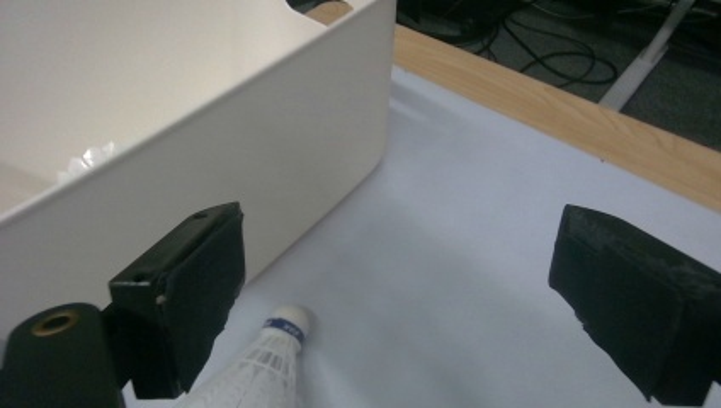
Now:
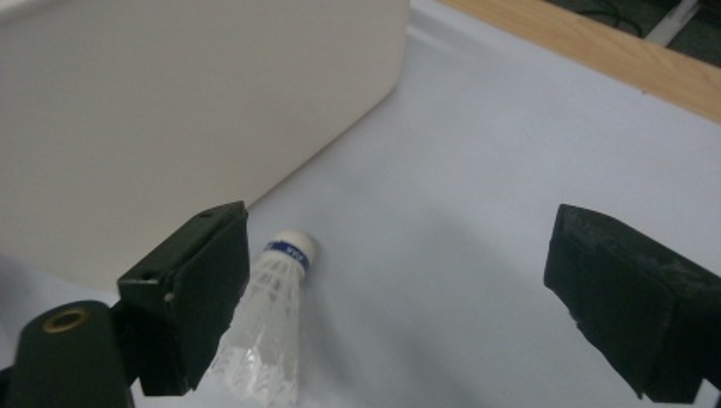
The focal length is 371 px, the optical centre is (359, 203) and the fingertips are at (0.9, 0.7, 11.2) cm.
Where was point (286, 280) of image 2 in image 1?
[284, 357]
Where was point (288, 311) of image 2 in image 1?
[286, 386]
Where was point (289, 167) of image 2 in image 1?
[285, 246]
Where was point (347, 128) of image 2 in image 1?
[338, 203]
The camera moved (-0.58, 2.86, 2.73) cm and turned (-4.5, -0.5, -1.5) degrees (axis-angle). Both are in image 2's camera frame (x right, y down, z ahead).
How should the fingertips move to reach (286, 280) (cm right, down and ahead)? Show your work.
In image 1: (284, 357)
Lens distortion: small
With the camera's turn undone = (284, 357) rotated by (4.5, 0.5, 1.5) degrees = (286, 322)
Parallax in y = 322 − 280 = 42 px
Pixels from centre = 322 − 203 = 119 px
Depth = (focal length × move down − pixels from centre × move ahead) / parallax = (371 × 2.86 − 119 × 2.73) / 42 = (1061.06 − 324.87) / 42 = 736.19 / 42 = 17.5 cm
Right of the camera = (x − centre x) × depth / focal length = (286 − 359) × 17.5 / 371 = -3.4 cm
Down from the camera = (y − centre y) × depth / focal length = (280 − 203) × 17.5 / 371 = 3.6 cm
From the fingertips = (right, down, depth) − fingertips = (-3.4, 3.6, 17.5) − (0.9, 0.7, 11.2) = (-4.3, 2.9, 6.3) cm
Would the fingertips close on that exact spot? no
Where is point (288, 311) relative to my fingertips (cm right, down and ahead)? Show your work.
In image 1: (286, 386)
Lens distortion: small
With the camera's turn undone = (286, 386) rotated by (4.5, 0.5, 1.5) degrees = (288, 349)
Parallax in y = 349 − 311 = 38 px
Pixels from centre = 349 − 203 = 146 px
Depth = (focal length × move down − pixels from centre × move ahead) / parallax = (371 × 2.86 − 146 × 2.73) / 38 = (1061.06 − 398.58) / 38 = 662.48 / 38 = 17.4 cm
Right of the camera = (x − centre x) × depth / focal length = (288 − 359) × 17.4 / 371 = -3.3 cm
Down from the camera = (y − centre y) × depth / focal length = (311 − 203) × 17.4 / 371 = 5.1 cm
From the fingertips = (right, down, depth) − fingertips = (-3.3, 5.1, 17.4) − (0.9, 0.7, 11.2) = (-4.2, 4.4, 6.2) cm
Would the fingertips close on that exact spot? no
